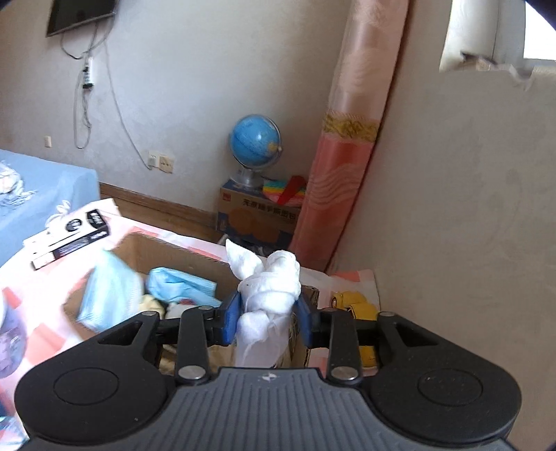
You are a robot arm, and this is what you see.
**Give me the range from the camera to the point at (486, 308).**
approx. 0.14 m

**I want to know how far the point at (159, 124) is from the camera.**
approx. 1.12 m

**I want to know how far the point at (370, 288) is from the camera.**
approx. 0.39 m

